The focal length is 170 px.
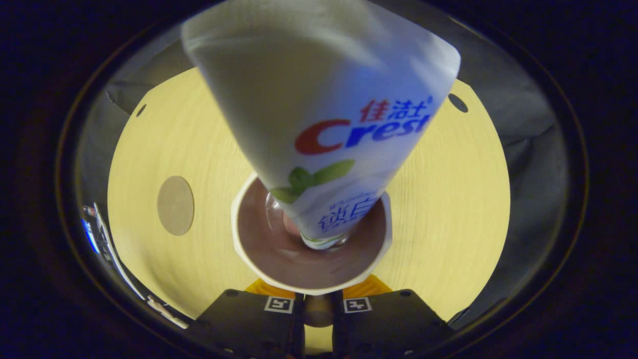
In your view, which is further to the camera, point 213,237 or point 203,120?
point 203,120

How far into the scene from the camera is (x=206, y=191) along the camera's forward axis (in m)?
0.17

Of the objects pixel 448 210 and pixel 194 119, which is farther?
pixel 194 119

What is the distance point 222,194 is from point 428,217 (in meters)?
0.25

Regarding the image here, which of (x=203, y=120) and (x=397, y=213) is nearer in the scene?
(x=397, y=213)

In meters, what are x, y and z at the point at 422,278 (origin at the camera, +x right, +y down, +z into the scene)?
(0.137, 0.145, 0.144)

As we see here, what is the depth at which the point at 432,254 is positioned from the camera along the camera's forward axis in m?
0.15

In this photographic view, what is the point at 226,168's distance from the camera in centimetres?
17.2

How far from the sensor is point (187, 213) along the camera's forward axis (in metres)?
0.16

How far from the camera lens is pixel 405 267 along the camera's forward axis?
149 millimetres

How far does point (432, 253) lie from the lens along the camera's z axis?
0.498 feet

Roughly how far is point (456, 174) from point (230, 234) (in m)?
0.31

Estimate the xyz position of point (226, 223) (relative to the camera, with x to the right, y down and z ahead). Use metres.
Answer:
(-0.106, 0.056, 0.158)

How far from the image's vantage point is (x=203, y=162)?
17.4cm

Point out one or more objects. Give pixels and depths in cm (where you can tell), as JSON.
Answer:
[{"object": "white cup", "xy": [247, 262]}, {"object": "round grey coaster", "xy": [175, 206]}, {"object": "wooden table", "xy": [452, 200], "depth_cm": 16.6}, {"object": "white toothpaste tube", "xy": [323, 109]}]

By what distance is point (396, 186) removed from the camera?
0.558 ft

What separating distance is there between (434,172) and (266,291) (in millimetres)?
226

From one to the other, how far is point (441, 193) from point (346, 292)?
0.18m
